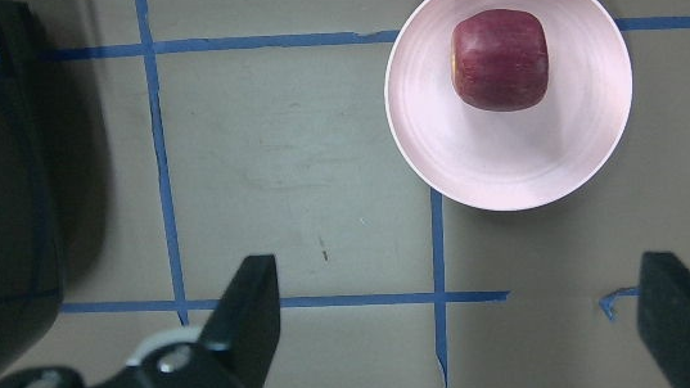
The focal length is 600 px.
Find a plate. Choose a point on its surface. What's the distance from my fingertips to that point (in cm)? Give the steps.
Where the fingertips would meet: pixel (457, 268), depth: about 15.9 cm
Plate: pixel (519, 159), depth: about 51.3 cm
Ahead = object depth - fingertip depth = 51.3 - 15.9 = 35.4 cm
Right of the fingertips: about 7.9 cm
Down from the fingertips: about -0.7 cm
Straight-line distance = sqrt(ahead^2 + right^2 + down^2) = sqrt(35.4^2 + 7.9^2 + (-0.7)^2) = 36.3 cm
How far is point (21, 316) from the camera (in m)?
0.468
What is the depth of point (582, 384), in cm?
56.3
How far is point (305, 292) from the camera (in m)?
0.551
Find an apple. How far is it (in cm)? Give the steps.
Location: (499, 44)
Opposite edges: (499, 9), (499, 111)
Apparent size = 111 - 9 = 102 px
Real size: about 7.4 cm
Depth = focal length * real size / apparent size = 600 * 7.4 / 102 = 43.5 cm
